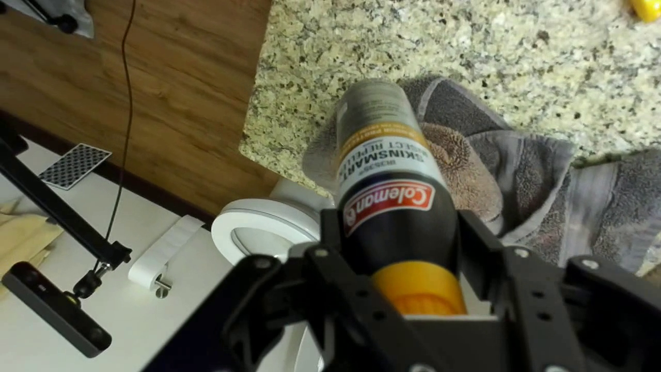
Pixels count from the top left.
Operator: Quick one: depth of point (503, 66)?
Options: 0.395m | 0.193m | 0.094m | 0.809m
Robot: 0.395m
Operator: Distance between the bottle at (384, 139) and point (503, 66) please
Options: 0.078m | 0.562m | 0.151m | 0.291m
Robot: 0.291m
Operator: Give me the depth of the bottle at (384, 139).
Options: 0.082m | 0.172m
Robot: 0.172m
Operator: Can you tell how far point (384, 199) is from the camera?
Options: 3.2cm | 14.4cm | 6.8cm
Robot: 14.4cm
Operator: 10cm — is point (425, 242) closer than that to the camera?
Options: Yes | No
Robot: No
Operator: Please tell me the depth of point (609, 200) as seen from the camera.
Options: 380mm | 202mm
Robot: 380mm
